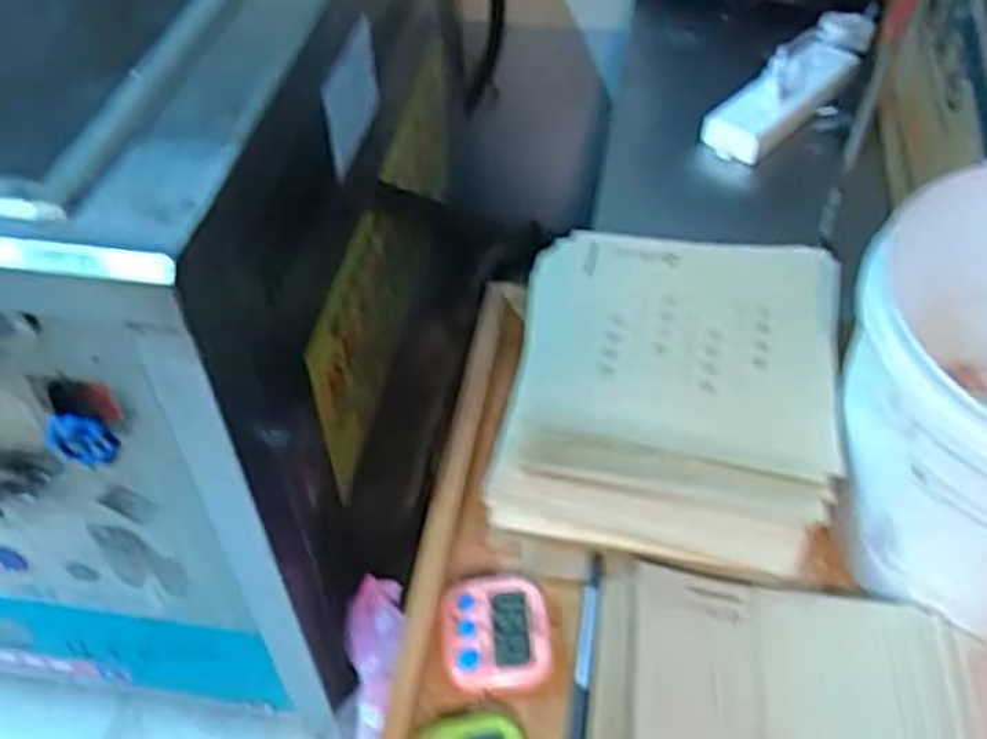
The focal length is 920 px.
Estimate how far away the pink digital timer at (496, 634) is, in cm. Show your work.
Edge pixels: (496, 574), (496, 694)
True size ≈ 6.8 cm
Apparent size = 694 - 574 = 120 px
Distance from the camera = focal length × true size / apparent size = 920 × 6.8 / 120 = 52.1 cm
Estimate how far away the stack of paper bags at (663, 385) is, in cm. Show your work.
Edge pixels: (488, 470), (843, 468)
True size ≈ 21.5 cm
Apparent size = √((843 - 488)² + (470 - 468)²) = 355 px
Distance from the camera = focal length × true size / apparent size = 920 × 21.5 / 355 = 55.7 cm
